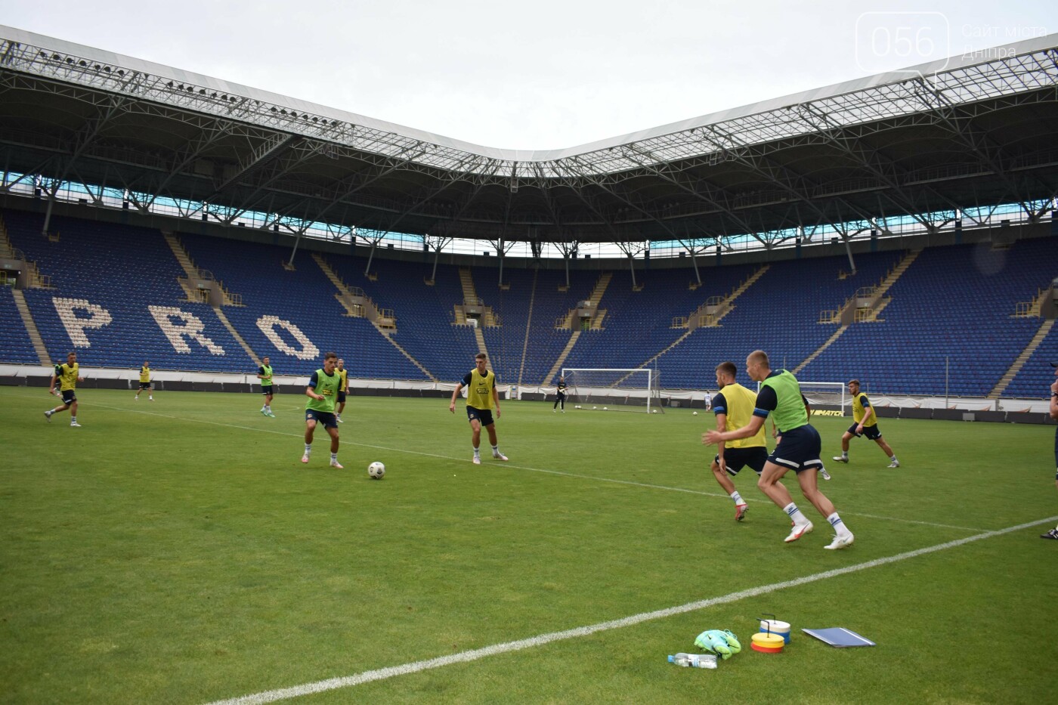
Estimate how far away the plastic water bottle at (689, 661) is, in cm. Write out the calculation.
Edges: (667, 659), (717, 661)
Physical size ~ 30.8 cm
Apparent size = sqrt((717 - 667)**2 + (661 - 659)**2) = 50 px
Focal length ~ 750 px
Depth = focal length * physical size / apparent size = 750 * 30.8 / 50 = 462.0 cm
